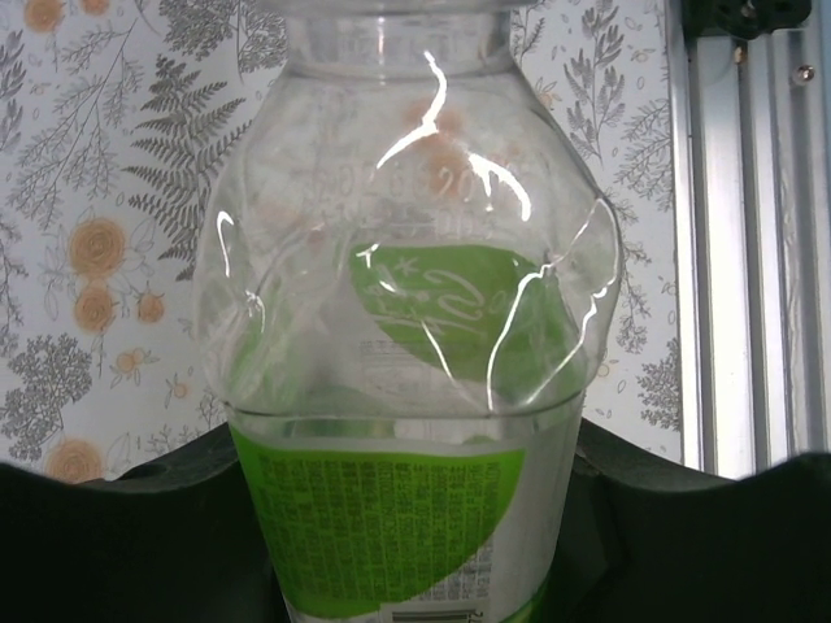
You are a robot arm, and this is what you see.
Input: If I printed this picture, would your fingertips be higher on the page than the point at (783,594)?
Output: Yes
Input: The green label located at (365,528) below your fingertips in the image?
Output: Yes
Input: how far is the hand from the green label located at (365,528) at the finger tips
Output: About 8.3 centimetres
